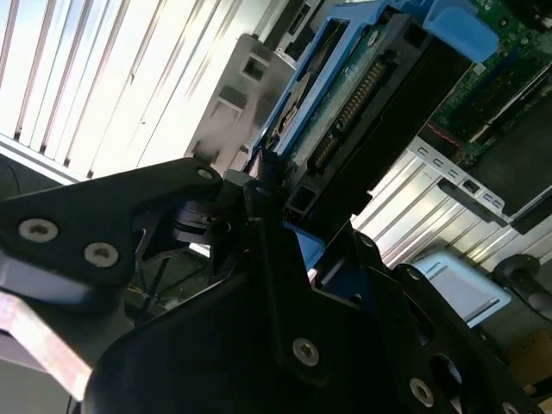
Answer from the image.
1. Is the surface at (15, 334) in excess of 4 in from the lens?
No
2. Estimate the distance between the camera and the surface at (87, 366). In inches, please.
2.4
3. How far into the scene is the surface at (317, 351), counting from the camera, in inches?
2.7
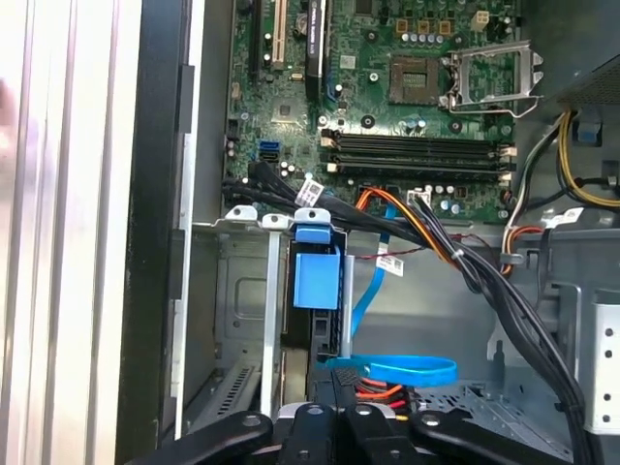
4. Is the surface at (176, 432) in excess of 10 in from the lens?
No
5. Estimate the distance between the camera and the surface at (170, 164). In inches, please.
6.7
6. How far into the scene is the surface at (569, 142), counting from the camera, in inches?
13.2
